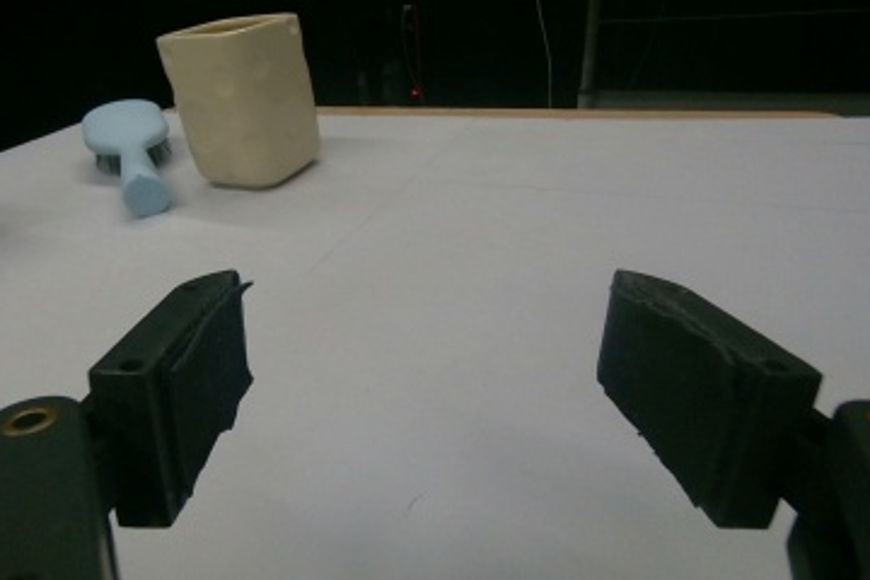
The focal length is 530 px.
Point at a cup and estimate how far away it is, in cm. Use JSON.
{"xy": [233, 64], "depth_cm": 33.5}
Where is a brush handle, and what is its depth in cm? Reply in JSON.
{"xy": [146, 189], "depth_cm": 36.4}
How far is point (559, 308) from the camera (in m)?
0.228
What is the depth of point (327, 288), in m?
0.265
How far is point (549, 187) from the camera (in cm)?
33.3
